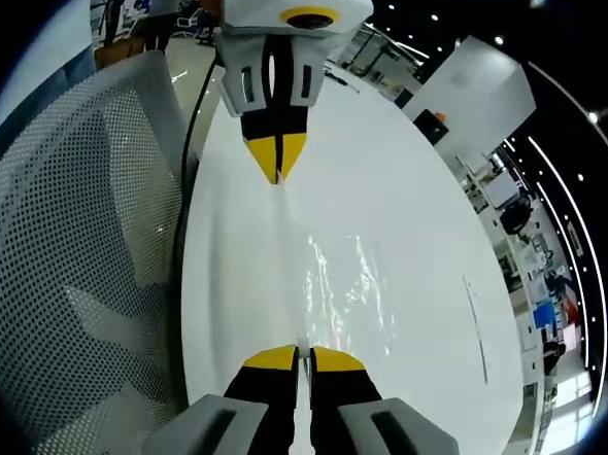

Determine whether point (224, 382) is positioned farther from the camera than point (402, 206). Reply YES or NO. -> NO.
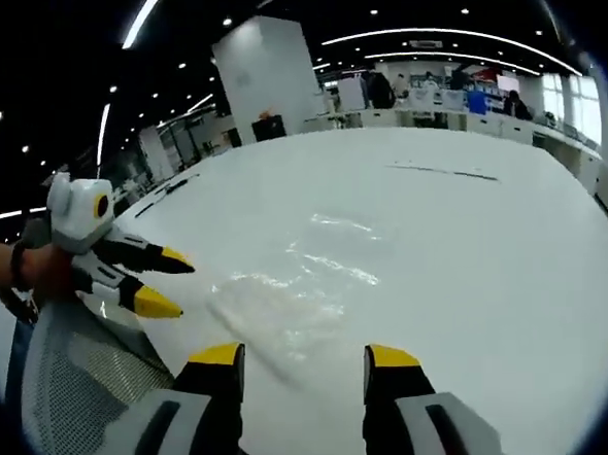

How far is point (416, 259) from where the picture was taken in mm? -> 225 mm.
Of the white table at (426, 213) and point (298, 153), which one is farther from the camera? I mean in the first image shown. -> The white table at (426, 213).
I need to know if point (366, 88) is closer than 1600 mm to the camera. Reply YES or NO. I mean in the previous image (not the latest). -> YES.
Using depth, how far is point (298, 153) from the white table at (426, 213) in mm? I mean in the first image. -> 391 mm.
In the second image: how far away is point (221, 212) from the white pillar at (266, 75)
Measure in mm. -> 2557 mm.
